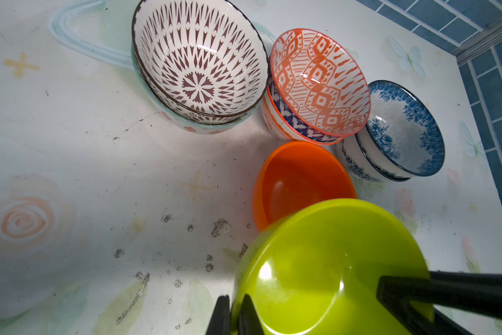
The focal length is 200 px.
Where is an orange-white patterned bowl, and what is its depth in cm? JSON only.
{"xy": [317, 74], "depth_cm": 23.6}
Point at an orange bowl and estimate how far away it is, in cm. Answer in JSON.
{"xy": [297, 176], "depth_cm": 22.3}
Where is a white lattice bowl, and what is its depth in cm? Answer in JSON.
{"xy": [198, 45], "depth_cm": 20.1}
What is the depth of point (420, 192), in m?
0.338
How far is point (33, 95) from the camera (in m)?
0.174
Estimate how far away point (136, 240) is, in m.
0.176
